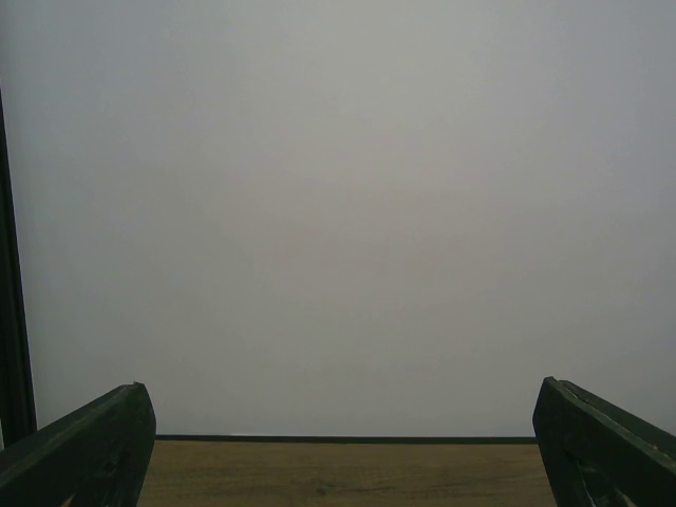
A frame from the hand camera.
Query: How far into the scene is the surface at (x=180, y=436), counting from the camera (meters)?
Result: 0.634 m
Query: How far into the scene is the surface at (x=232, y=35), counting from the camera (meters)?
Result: 0.509 m
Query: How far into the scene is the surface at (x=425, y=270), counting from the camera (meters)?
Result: 0.618 m
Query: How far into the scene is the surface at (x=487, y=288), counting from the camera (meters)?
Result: 0.638 m
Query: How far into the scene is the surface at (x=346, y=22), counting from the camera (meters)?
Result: 0.521 m
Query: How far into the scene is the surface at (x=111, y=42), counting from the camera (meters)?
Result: 0.496 m
